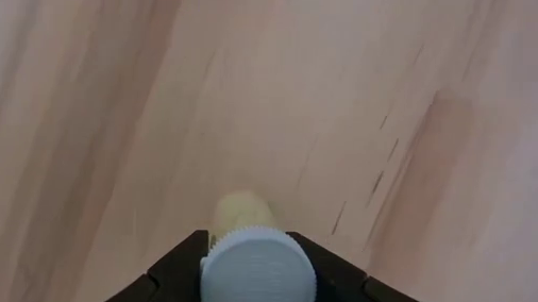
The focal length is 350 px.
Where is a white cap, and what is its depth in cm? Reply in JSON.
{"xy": [258, 284], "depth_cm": 7.8}
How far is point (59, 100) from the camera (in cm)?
13.0
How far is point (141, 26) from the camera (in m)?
0.130
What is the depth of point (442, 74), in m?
0.144
